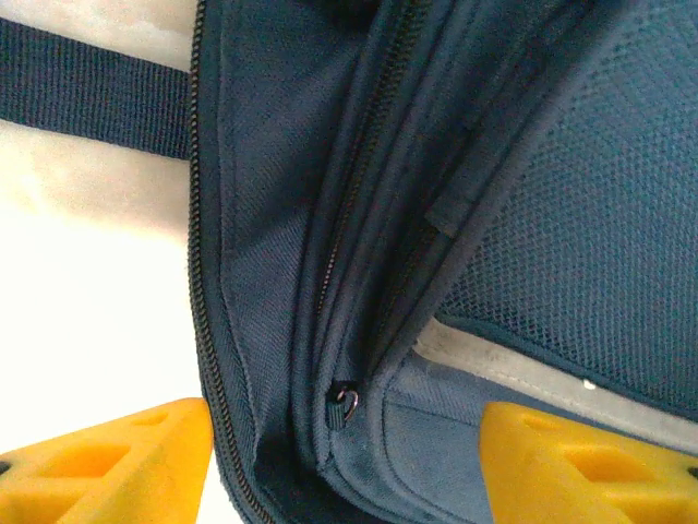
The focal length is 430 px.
hey which is further back, point (36,501) or the dark strap seen at (93,93)
Return JSON.

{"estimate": "dark strap seen at (93,93)"}

hey which is further back, point (33,67) or point (88,368)
Return JSON.

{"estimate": "point (88,368)"}

hey which is further back, point (670,481) or point (256,271)
Return JSON.

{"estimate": "point (256,271)"}

hey which is further back, point (120,334) or point (263,343)
Return JSON.

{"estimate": "point (120,334)"}

Determine the distance from point (33,67) to point (263,343). Measure in centimeters. Return JSON.

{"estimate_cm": 9}

What distance is there between point (36,501) and the dark strap seen at (93,93)? Measure in centimeters. Return JSON.

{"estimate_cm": 10}

